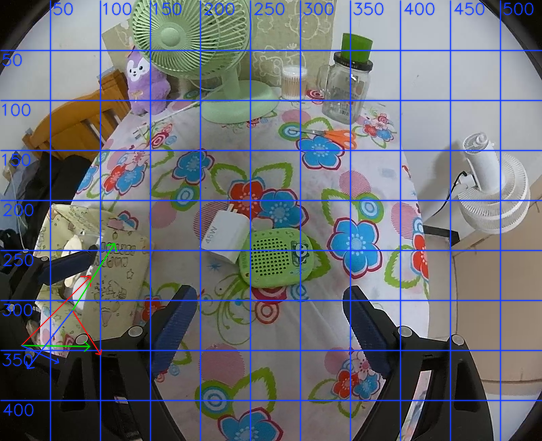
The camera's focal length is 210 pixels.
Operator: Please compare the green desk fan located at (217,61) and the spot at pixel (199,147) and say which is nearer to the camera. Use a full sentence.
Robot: Between the spot at pixel (199,147) and the green desk fan located at (217,61), the nearer to the camera turns out to be the green desk fan located at (217,61).
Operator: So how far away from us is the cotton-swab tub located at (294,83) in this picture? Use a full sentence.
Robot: The depth of the cotton-swab tub located at (294,83) is 0.357 metres.
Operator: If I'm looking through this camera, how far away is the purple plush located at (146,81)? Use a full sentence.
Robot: The distance from the camera to the purple plush located at (146,81) is 0.332 metres.
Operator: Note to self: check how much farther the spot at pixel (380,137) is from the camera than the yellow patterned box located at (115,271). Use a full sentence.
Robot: The extra depth of the spot at pixel (380,137) over the yellow patterned box located at (115,271) is 0.162 metres.
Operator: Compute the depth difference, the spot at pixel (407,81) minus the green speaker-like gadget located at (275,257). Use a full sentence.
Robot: Compared with the green speaker-like gadget located at (275,257), the spot at pixel (407,81) is farther from the lens by 0.074 metres.
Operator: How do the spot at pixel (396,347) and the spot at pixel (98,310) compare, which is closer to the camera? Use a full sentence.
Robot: In the depth comparison of the spot at pixel (396,347) and the spot at pixel (98,310), the closer one is the spot at pixel (396,347).
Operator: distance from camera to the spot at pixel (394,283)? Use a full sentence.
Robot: Relative to the camera, the spot at pixel (394,283) sits at a depth of 0.238 metres.
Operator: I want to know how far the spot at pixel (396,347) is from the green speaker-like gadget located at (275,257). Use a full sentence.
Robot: The 3D distance between the spot at pixel (396,347) and the green speaker-like gadget located at (275,257) comes to 0.198 metres.
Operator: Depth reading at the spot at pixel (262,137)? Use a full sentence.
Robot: The spot at pixel (262,137) lies at roughly 0.348 metres from the camera.
